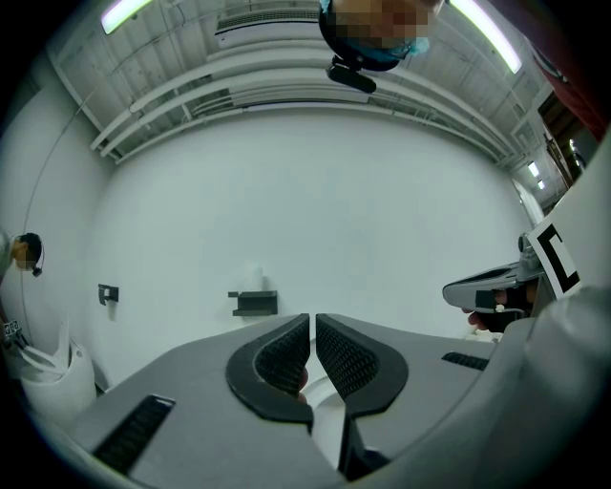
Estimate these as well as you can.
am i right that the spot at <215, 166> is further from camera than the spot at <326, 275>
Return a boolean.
true

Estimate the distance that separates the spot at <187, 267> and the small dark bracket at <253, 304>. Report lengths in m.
0.359

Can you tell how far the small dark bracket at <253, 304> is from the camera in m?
0.498

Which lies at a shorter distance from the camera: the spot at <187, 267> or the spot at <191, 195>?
spot at <187, 267>

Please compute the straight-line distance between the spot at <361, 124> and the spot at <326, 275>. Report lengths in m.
1.211

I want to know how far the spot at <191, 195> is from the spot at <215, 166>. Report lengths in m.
0.226

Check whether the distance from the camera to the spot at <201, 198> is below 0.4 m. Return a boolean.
false

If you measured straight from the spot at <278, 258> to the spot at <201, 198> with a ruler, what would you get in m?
0.542

